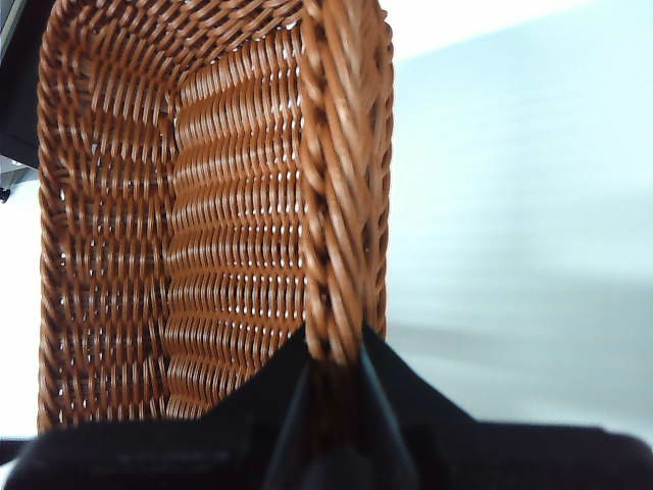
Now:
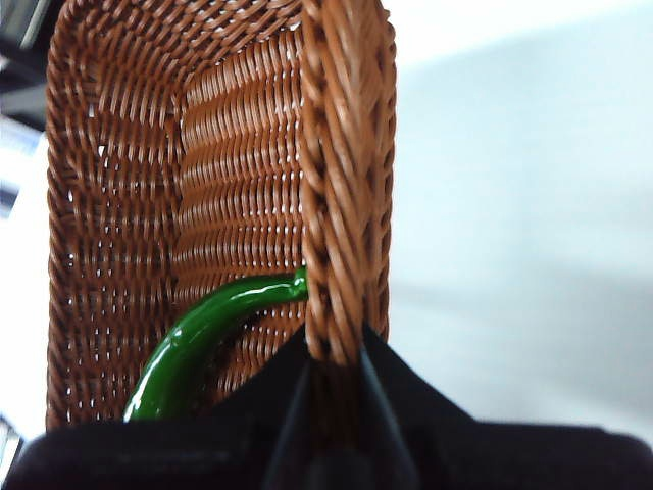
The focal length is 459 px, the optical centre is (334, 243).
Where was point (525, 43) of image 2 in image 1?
[415, 92]
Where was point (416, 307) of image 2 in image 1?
hidden
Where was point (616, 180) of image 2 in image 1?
[491, 210]
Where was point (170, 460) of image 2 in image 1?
on the gripper
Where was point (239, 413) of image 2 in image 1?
on the gripper
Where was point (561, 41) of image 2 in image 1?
[443, 89]
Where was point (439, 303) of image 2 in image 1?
hidden
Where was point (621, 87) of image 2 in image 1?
[492, 127]
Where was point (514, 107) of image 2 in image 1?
[407, 150]
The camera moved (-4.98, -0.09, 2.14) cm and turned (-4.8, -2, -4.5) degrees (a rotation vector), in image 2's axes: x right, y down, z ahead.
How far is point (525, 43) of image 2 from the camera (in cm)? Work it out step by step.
In image 1: (415, 92)
Lens distortion: small
Without the rotation = (415, 92) rotated by (4.8, 2, 4.5) degrees = (448, 55)
Shift in x = 448 - 525 = -77 px
Pixels from centre = 448 - 334 = 114 px
Depth = (focal length * move right - pixels from centre * move ahead) / shift = (459 * (-4.98) - 114 * 2.14) / (-77) = (-2285.82 - 243.96) / (-77) = -2529.78 / (-77) = 32.9 cm
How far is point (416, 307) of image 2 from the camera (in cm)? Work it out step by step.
In image 1: hidden, so can't triangulate
Estimated depth: about 31.3 cm
